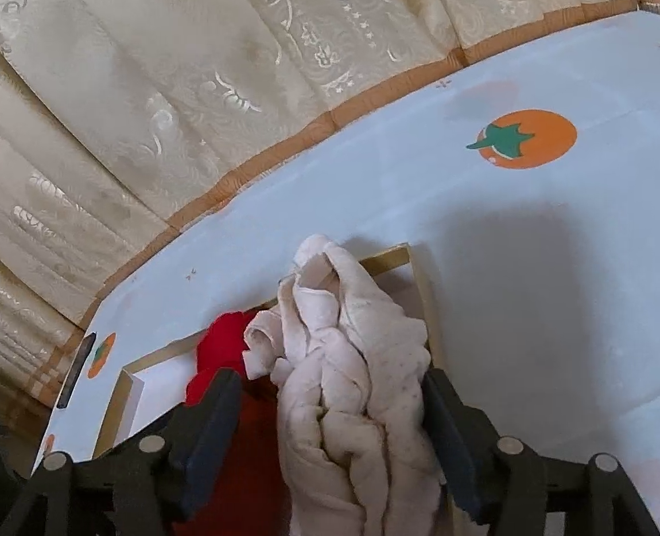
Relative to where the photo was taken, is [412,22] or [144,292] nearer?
[412,22]

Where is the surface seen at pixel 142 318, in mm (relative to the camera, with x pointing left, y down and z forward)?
(263, 69, 445)

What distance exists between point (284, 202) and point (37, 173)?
1.537 feet

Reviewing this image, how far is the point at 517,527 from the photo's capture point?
4.6 centimetres

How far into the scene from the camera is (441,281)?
0.629 feet

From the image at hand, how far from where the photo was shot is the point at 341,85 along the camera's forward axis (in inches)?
15.63

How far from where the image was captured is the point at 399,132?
13.43 inches

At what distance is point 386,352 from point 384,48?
0.383 m

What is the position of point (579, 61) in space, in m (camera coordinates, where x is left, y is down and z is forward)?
(-0.247, -0.210, 0.241)

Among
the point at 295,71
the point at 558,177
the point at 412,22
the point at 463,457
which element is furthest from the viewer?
the point at 295,71

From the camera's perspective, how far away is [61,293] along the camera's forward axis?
0.652 metres

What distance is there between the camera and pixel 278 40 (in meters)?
0.357

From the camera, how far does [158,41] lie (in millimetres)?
333

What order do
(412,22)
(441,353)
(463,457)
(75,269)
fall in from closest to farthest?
(463,457)
(441,353)
(412,22)
(75,269)

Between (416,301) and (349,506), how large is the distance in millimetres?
117

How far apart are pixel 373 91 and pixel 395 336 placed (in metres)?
0.378

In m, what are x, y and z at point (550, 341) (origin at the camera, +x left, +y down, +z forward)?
(-0.097, 0.031, 0.131)

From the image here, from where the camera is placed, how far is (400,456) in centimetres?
9.0

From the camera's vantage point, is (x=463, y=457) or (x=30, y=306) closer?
(x=463, y=457)

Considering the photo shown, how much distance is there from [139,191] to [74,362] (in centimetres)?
38.1

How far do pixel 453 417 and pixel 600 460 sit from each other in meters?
0.044

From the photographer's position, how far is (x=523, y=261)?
16.6 centimetres

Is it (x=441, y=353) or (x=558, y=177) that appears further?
(x=558, y=177)
